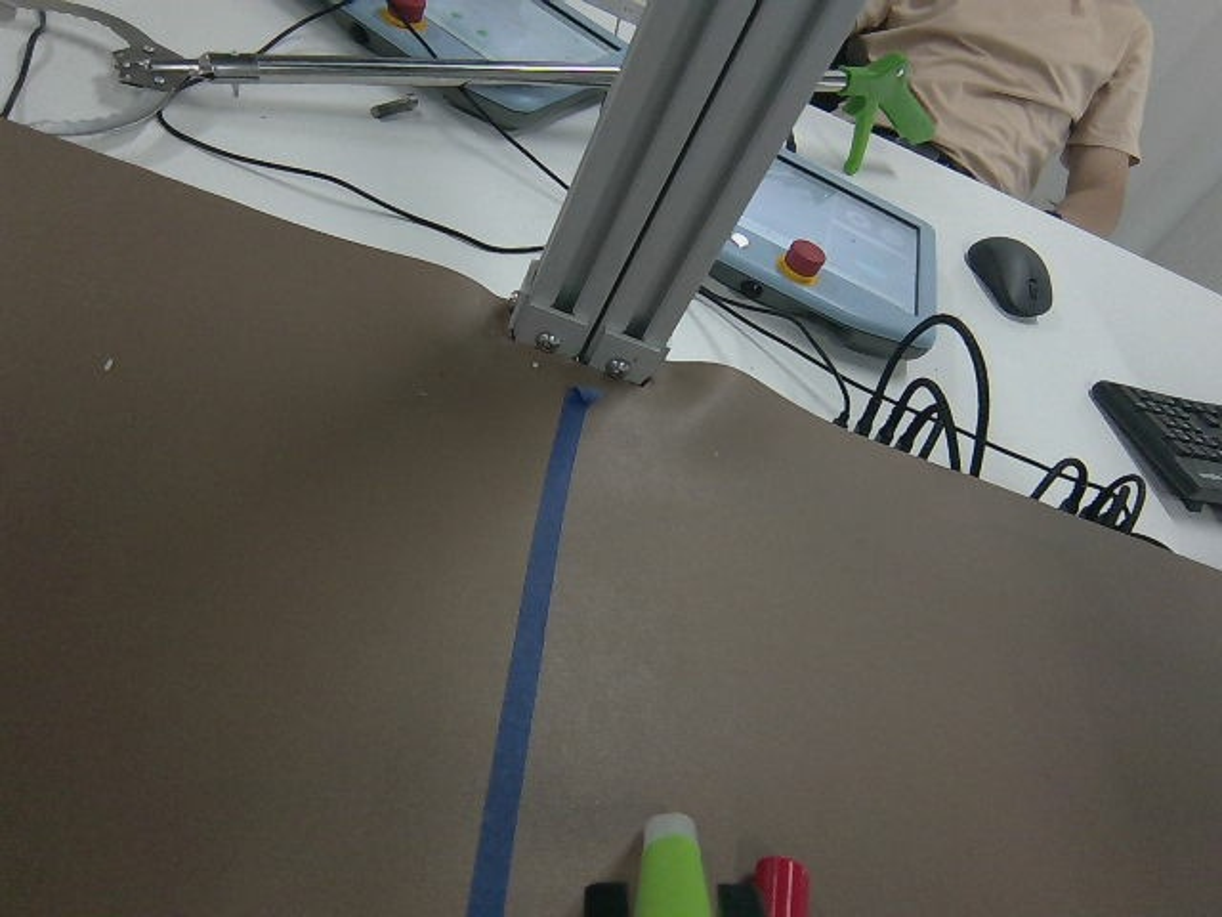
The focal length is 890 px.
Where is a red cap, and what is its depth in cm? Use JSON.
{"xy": [779, 889], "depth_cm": 26.2}
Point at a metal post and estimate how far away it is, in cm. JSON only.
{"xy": [629, 232], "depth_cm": 34.3}
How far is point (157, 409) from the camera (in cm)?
29.7
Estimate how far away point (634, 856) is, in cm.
26.1
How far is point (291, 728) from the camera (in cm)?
24.7
